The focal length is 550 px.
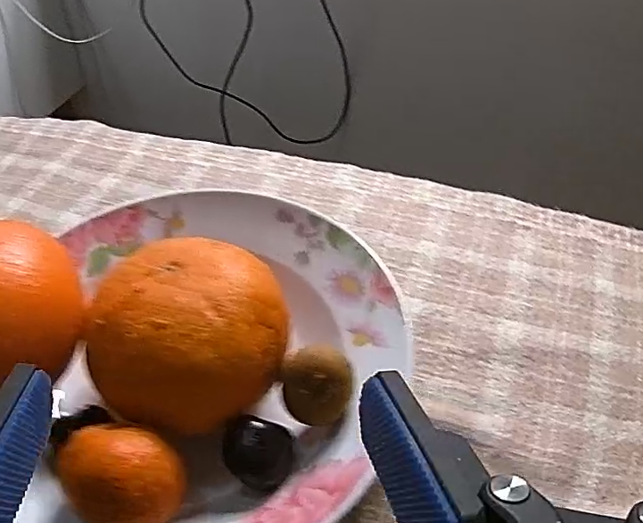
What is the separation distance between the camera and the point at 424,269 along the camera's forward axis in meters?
0.264

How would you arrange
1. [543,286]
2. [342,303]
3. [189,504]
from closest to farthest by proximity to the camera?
[189,504] < [342,303] < [543,286]

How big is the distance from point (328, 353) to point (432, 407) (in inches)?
2.34

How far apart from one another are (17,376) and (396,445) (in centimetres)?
7.8

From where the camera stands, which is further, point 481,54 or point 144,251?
point 481,54

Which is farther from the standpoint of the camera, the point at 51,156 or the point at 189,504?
the point at 51,156

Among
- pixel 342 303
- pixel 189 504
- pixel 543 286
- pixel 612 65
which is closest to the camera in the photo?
pixel 189 504

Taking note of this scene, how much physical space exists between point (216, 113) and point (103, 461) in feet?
1.823

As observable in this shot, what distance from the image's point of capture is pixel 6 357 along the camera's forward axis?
5.77 inches

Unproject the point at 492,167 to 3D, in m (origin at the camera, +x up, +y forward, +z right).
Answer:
(0.102, 0.596, 0.196)

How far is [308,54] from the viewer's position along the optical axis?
1.856 feet

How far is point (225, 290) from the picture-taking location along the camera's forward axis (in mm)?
171

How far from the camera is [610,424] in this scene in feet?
0.654

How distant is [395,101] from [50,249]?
18.81 inches

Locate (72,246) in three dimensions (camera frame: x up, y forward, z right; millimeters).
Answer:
(6, 236, -114)

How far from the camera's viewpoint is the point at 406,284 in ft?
0.843

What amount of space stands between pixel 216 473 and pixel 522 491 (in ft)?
0.409

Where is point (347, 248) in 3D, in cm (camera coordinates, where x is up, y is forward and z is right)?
(0.5, 22.9, 1.1)

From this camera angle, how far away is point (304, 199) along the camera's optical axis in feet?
0.994

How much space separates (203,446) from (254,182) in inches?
6.82

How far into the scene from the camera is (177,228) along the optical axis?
0.250 meters

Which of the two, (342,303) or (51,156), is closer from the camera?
(342,303)

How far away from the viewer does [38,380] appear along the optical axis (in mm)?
103
